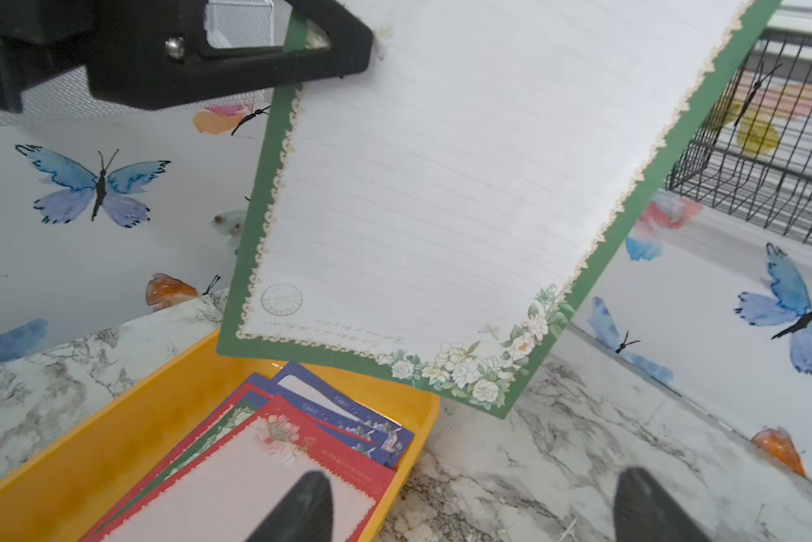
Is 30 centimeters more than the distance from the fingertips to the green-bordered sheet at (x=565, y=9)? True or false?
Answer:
true
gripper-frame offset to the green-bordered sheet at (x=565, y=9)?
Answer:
3.8 centimeters to the right; 8.9 centimeters up; 12.8 centimeters forward
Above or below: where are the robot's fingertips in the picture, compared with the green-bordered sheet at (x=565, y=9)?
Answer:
below
